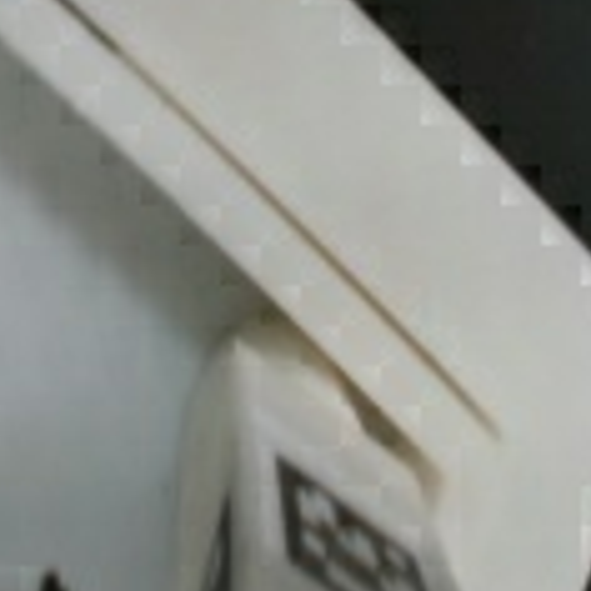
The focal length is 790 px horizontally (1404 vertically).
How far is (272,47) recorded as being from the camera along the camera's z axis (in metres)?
0.116

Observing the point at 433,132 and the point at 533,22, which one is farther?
the point at 533,22

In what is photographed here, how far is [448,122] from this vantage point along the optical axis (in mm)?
120

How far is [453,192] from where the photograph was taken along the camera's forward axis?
121mm

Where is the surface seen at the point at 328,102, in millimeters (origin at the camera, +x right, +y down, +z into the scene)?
(5, -16, 117)

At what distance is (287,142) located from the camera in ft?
0.385

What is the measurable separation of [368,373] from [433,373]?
0.41 inches

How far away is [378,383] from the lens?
0.406 feet

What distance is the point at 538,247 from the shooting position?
0.406 feet

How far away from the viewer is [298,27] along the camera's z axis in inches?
4.55

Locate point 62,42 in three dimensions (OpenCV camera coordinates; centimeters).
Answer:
(-3.3, -2.0, 11.3)

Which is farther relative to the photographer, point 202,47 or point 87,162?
point 87,162

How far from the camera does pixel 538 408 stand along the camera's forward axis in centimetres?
12.7

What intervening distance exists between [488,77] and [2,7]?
3.42 inches

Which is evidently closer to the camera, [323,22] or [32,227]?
[323,22]

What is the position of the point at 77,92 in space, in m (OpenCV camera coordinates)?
(-0.031, -0.016, 0.114)

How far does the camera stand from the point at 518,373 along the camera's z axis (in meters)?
0.126

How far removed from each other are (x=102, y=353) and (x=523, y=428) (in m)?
0.074

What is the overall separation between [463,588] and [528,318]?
0.027 meters

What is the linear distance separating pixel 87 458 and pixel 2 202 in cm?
3.0
